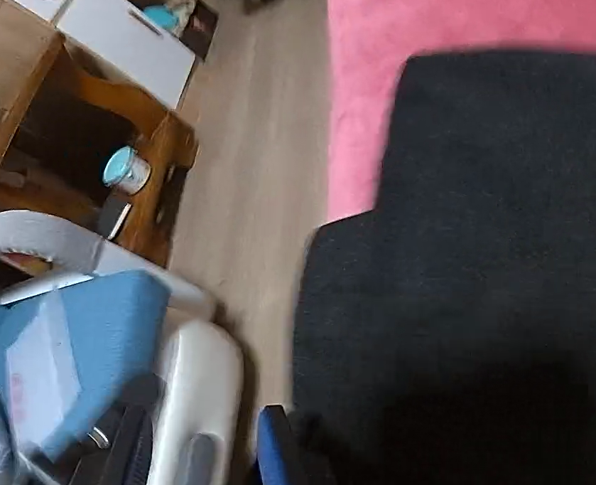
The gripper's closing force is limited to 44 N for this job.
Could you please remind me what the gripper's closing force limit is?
It is 44 N.
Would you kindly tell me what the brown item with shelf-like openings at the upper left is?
It is a piece of wooden furniture.
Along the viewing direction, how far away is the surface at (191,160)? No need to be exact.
1.24 m
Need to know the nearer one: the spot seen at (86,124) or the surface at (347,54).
the surface at (347,54)
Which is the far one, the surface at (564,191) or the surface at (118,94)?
the surface at (118,94)
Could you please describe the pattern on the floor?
A wood-grain pattern.
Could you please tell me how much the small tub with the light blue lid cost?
Sorry, I can't tell its price.
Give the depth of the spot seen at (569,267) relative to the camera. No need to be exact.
0.13 m
